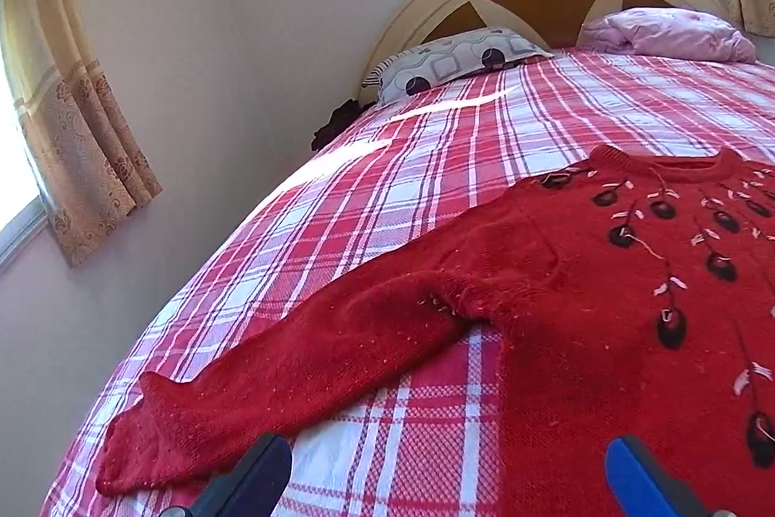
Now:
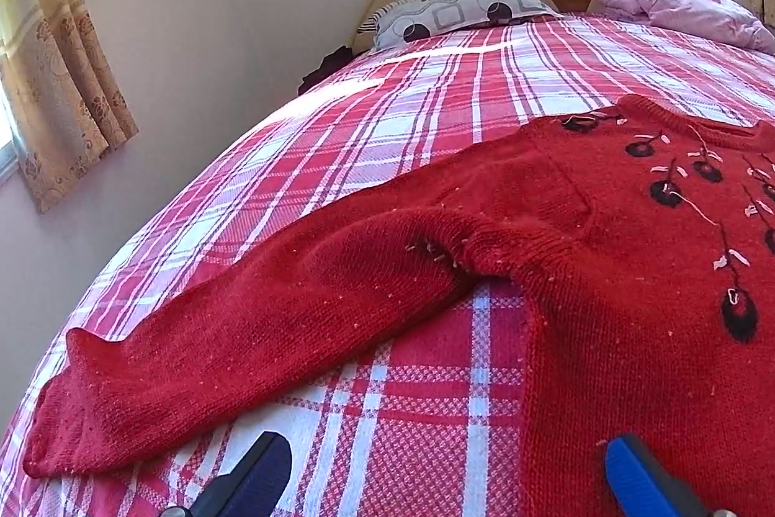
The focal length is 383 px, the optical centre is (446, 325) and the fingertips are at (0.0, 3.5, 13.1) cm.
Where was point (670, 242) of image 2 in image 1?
[620, 277]
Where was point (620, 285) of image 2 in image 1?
[572, 316]
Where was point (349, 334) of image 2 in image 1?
[380, 367]
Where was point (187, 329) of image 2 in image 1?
[249, 370]
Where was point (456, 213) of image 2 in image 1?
[451, 275]
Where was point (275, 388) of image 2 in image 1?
[328, 408]
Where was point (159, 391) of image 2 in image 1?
[232, 416]
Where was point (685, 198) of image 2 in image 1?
[638, 238]
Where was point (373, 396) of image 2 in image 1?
[400, 409]
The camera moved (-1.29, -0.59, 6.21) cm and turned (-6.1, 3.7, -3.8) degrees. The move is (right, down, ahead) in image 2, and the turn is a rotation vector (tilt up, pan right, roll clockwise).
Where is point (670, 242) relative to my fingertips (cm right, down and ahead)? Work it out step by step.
Same point in image 1: (620, 277)
Lens distortion: too large to triangulate
Estimated depth ≈ 15.7 cm
Right of the camera ≈ 10.7 cm
Down from the camera ≈ -4.0 cm
Offset = (right, down, depth) − fingertips = (10.7, -4.0, 15.7) − (0.0, 3.5, 13.1) = (10.7, -7.5, 2.6) cm
Between the fingers? no
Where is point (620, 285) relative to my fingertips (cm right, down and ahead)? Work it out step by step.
Same point in image 1: (572, 316)
Lens distortion: too large to triangulate
Estimated depth ≈ 13.6 cm
Right of the camera ≈ 6.7 cm
Down from the camera ≈ -1.5 cm
Offset = (right, down, depth) − fingertips = (6.7, -1.5, 13.6) − (0.0, 3.5, 13.1) = (6.7, -5.0, 0.5) cm
Between the fingers? no
